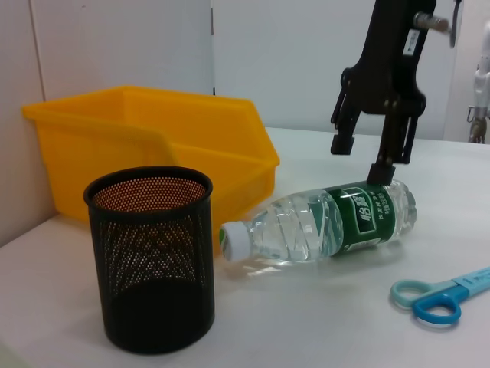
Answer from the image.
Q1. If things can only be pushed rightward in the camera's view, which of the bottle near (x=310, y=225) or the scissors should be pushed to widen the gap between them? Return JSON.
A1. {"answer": "the scissors"}

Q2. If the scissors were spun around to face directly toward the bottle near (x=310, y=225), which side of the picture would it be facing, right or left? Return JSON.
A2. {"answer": "left"}

